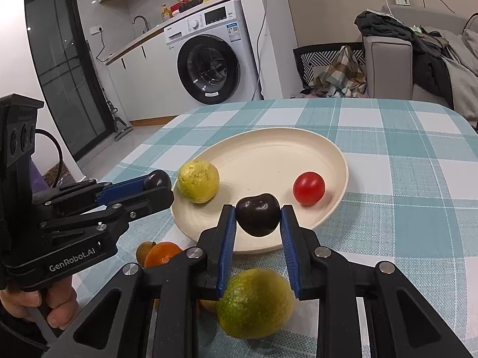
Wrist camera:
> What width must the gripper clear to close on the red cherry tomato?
1.3 inches
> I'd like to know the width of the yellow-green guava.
1.9 inches
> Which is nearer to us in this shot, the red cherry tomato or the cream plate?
the red cherry tomato
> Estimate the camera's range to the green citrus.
3.9 inches
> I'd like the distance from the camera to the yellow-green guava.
8.5 inches
